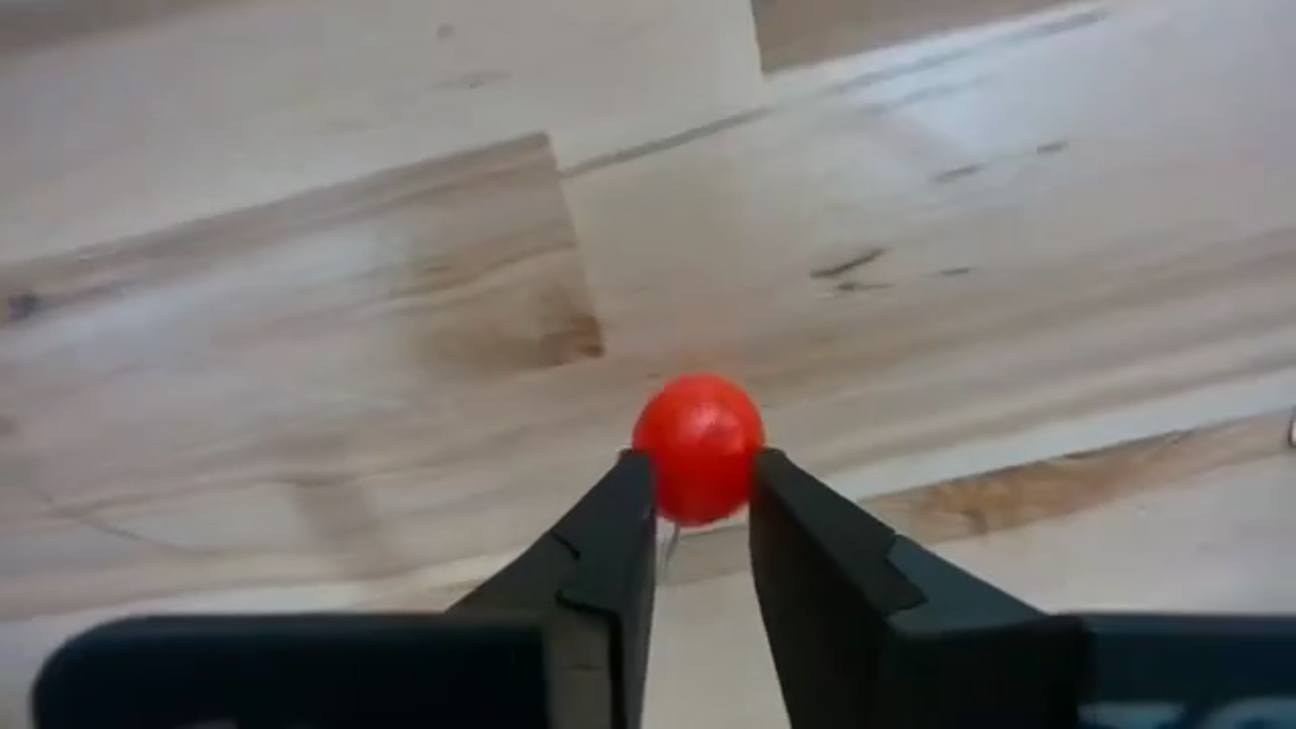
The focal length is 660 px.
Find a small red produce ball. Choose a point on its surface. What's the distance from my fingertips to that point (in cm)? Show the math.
Where the fingertips would meet: at (713, 485), depth ≈ 11.0 cm
Small red produce ball: at (699, 432), depth ≈ 10.9 cm
Forward = object depth − fingertip depth = 10.9 − 11.0 = -0.1 cm
Right of the fingertips ≈ -0.2 cm
Down from the fingertips ≈ -0.9 cm
Distance = √(forward² + right² + down²) = √((-0.1)² + (-0.2)² + (-0.9)²) = 0.9 cm
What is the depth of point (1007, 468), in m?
0.146
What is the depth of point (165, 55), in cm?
11.7
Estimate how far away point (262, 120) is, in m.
0.121
